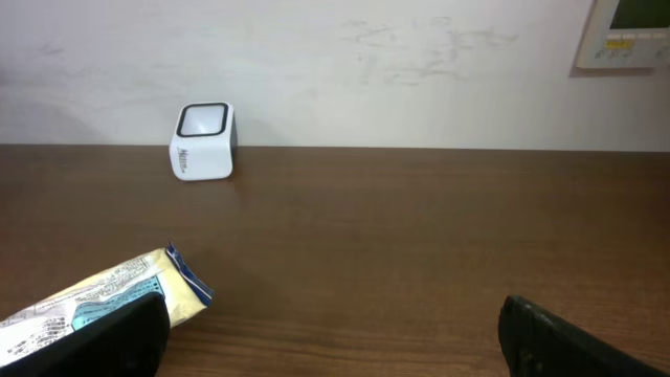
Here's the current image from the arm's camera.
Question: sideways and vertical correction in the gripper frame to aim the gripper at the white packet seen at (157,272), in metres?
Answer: You'd move 0.147m left and 0.111m down.

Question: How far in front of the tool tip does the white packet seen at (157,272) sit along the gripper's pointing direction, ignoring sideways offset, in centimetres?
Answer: 15.4cm.

